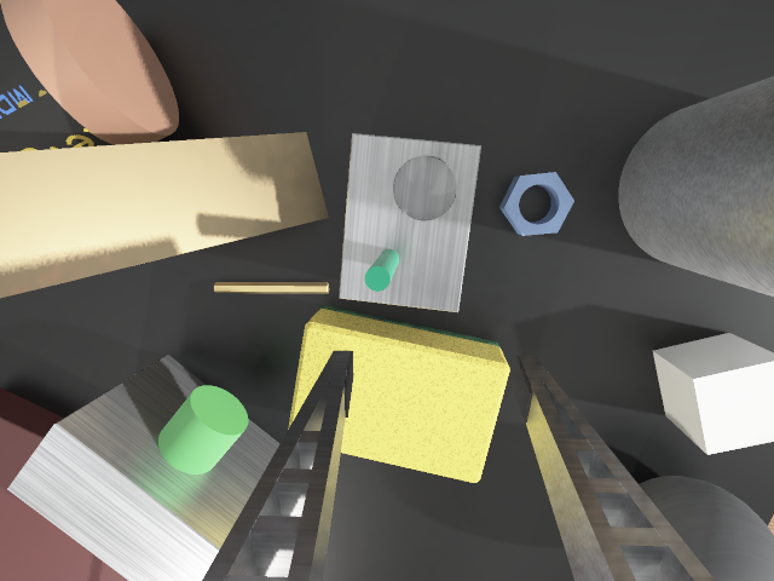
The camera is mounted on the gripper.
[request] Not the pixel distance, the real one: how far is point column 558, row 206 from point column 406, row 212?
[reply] 6.7 centimeters
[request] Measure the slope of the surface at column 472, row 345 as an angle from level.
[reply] 90 degrees
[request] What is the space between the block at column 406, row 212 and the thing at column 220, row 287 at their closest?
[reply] 1.2 centimeters
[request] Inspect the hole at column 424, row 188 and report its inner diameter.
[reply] 2.5 centimeters
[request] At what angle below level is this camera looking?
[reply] 77 degrees
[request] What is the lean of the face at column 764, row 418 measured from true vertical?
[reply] 90 degrees
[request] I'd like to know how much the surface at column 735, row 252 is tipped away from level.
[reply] 90 degrees
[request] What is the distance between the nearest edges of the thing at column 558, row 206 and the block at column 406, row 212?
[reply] 1.5 centimeters
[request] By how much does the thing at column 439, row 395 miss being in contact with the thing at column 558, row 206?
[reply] 5.3 centimeters
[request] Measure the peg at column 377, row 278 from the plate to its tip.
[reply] 4.5 centimeters
